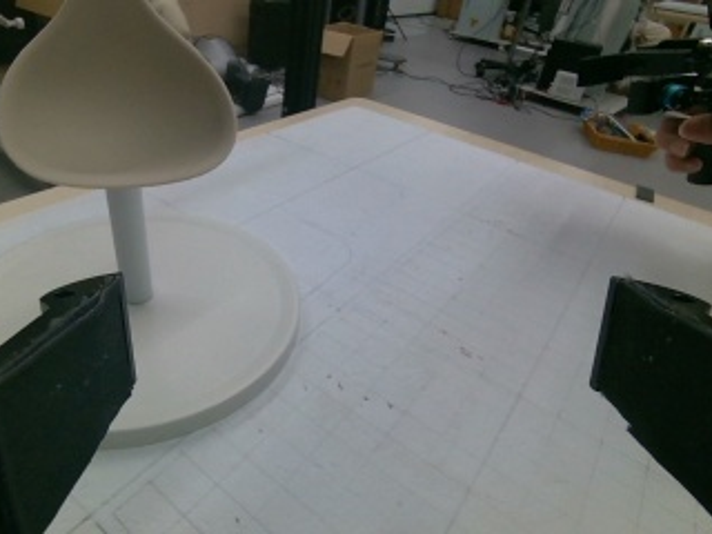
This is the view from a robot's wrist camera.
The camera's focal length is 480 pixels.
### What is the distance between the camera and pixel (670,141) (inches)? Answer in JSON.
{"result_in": 15.7}

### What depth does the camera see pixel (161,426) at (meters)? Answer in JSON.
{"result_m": 0.231}

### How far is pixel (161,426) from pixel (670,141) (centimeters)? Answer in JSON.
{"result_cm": 42.1}

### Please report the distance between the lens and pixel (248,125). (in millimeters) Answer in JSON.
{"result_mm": 2314}

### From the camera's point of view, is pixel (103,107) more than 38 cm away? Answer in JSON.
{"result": false}

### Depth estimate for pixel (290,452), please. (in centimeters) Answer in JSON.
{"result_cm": 24.3}

